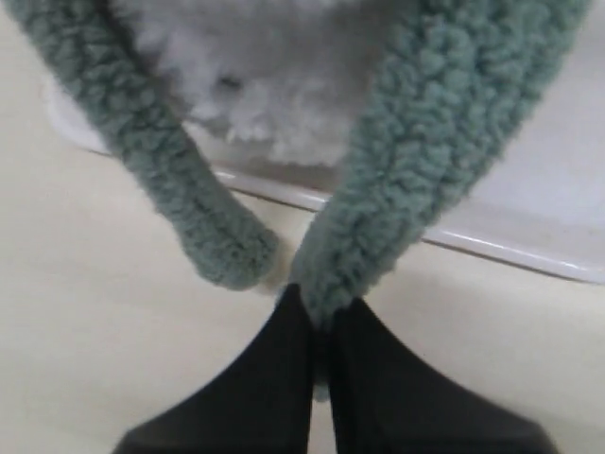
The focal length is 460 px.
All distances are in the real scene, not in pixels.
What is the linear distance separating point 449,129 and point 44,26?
0.087 meters

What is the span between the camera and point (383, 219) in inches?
3.76

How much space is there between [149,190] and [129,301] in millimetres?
99

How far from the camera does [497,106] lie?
0.082 metres

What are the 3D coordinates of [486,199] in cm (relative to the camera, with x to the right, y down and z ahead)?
(7.2, -0.4, 18.2)

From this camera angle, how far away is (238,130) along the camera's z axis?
0.417 feet

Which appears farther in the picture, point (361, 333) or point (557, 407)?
point (557, 407)

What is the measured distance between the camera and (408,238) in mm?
98

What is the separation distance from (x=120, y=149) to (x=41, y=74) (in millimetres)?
153

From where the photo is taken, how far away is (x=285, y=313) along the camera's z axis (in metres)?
0.098

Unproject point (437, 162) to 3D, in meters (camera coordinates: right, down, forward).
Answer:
(0.026, -0.009, 0.088)

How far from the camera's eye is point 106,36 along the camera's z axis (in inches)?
4.12

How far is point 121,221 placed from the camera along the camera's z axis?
0.702 ft

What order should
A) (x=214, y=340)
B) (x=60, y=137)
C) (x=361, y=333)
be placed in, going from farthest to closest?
(x=60, y=137) > (x=214, y=340) > (x=361, y=333)

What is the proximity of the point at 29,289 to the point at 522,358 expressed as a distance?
213mm

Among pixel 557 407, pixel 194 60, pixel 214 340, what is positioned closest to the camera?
pixel 194 60

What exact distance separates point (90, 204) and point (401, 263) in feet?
0.473

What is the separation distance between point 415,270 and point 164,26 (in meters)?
0.127

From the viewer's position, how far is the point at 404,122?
87 mm

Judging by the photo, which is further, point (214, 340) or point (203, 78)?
point (214, 340)

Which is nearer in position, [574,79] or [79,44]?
[79,44]

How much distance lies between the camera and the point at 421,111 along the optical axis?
85 millimetres

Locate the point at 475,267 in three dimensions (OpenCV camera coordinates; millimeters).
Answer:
(67, 22, 180)
